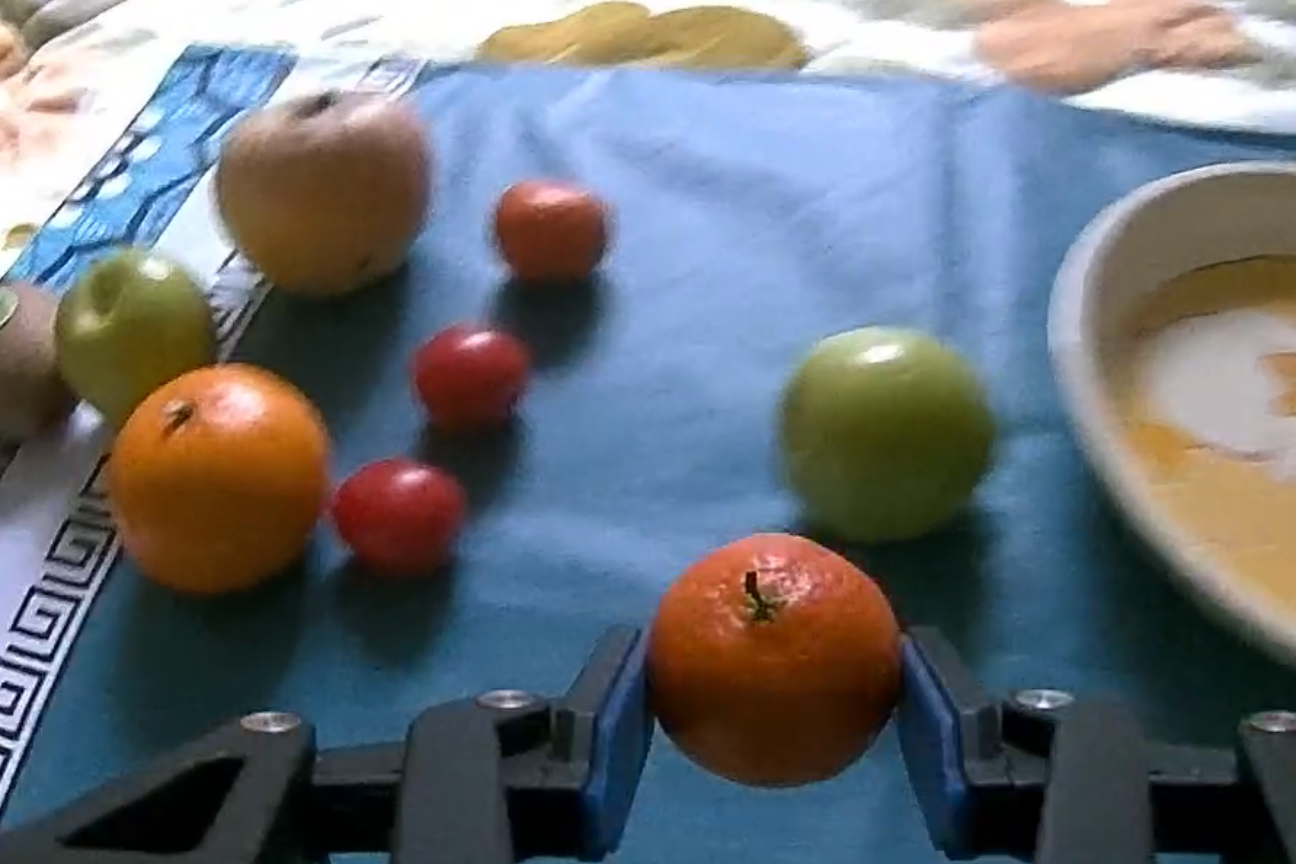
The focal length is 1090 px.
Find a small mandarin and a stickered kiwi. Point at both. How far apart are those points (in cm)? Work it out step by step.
Small mandarin: pixel (770, 658), depth ~ 12.0 cm
Stickered kiwi: pixel (2, 360), depth ~ 27.6 cm
Difference across the image ~ 24.1 cm
Depth difference = 27.6 - 12.0 = 15.6 cm
Total distance = sqrt(difference across the image**2 + depth difference**2) = sqrt(24.1**2 + 15.6**2) = 28.7 cm
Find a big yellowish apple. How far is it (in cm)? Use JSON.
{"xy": [322, 194], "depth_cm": 30.3}
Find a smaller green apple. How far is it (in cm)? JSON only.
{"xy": [136, 333], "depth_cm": 27.1}
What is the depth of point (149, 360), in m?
0.274
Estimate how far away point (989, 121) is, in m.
0.402
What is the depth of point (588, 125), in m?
0.401
